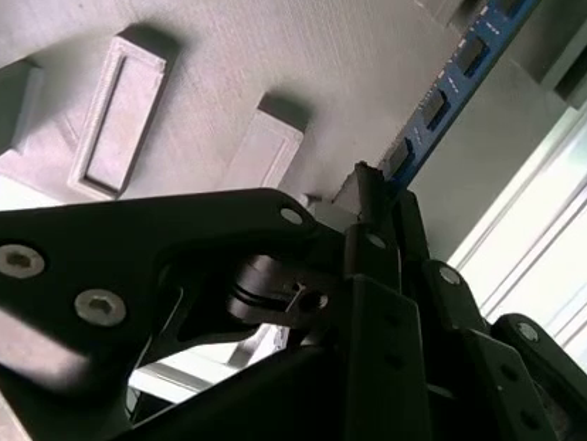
Query: Do you think the point at (x=271, y=197) or the grey plastic holder at (x=151, y=75) is closer to the camera?
Result: the point at (x=271, y=197)
Query: What's nearer the camera in this picture, the point at (x=404, y=389) or the point at (x=382, y=189)?
Result: the point at (x=404, y=389)
Query: Need the closer of the point at (x=475, y=353) and the point at (x=332, y=194) to the camera.
Result: the point at (x=475, y=353)
Query: Of the point at (x=156, y=210) and the point at (x=19, y=190), which is a longer way from the camera?
Result: the point at (x=19, y=190)
Query: What's the distance between the point at (x=382, y=189) and the point at (x=271, y=197)?
Result: approx. 41 millimetres
